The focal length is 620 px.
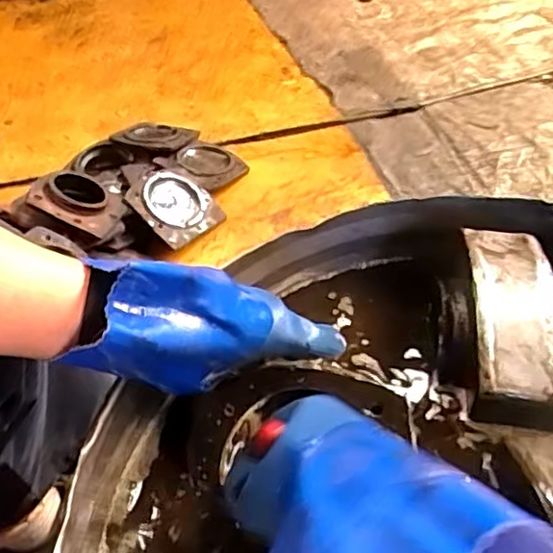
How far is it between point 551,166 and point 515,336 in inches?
33.48

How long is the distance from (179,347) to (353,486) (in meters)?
0.15

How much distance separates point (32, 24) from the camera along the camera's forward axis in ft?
5.64

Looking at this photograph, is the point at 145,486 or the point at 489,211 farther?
the point at 489,211

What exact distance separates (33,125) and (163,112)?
30.6 centimetres

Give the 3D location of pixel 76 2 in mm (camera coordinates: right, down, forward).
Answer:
(-613, -839, 1793)

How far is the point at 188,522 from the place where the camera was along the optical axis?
17.11 inches

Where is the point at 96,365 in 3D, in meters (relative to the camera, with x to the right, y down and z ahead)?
(-0.111, 0.054, 0.383)

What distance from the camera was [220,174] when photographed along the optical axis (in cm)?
114.3

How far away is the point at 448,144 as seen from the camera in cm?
122.1

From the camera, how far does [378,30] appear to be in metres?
1.57

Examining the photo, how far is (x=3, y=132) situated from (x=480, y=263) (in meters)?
1.18

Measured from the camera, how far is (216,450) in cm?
45.1

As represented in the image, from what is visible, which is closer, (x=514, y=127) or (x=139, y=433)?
(x=139, y=433)

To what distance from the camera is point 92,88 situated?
1.41 m

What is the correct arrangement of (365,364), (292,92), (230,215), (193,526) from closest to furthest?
(193,526) → (365,364) → (230,215) → (292,92)

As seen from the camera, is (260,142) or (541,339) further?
(260,142)

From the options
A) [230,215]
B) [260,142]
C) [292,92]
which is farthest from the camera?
[292,92]

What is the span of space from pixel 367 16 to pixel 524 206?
4.220ft

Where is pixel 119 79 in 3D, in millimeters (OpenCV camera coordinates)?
(-376, -472, 1426)

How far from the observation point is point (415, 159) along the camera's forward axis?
3.845 feet

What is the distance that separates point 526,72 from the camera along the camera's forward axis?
1.40m

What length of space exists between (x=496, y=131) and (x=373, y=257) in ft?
2.66
